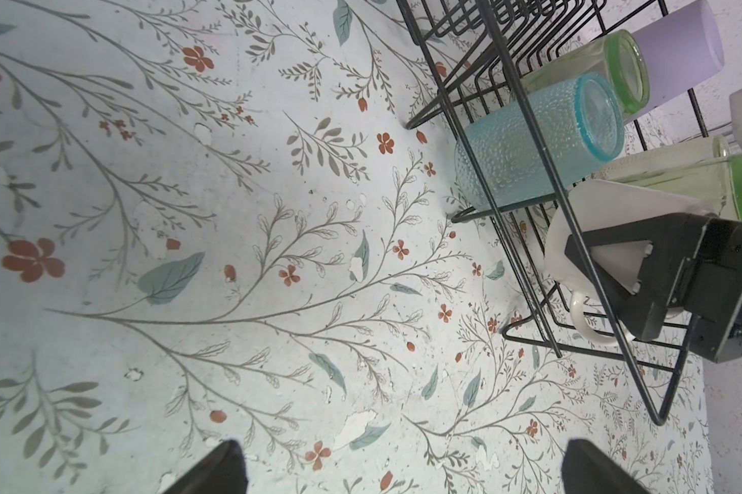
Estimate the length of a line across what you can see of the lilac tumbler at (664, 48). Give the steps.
Physical size ≈ 6.4 cm
Edges: (651, 23), (686, 89)
Apparent size = sqrt((686 - 651)^2 + (89 - 23)^2) = 75 px
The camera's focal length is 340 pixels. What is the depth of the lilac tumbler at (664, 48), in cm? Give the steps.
Distance from the camera = focal length * physical size / apparent size = 340 * 6.4 / 75 = 29.0 cm
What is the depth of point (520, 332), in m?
0.33
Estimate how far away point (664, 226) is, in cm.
17.8
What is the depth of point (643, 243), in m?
0.20
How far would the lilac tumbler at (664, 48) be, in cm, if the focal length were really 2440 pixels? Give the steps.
Distance from the camera = focal length * physical size / apparent size = 2440 * 6.4 / 75 = 208.2 cm
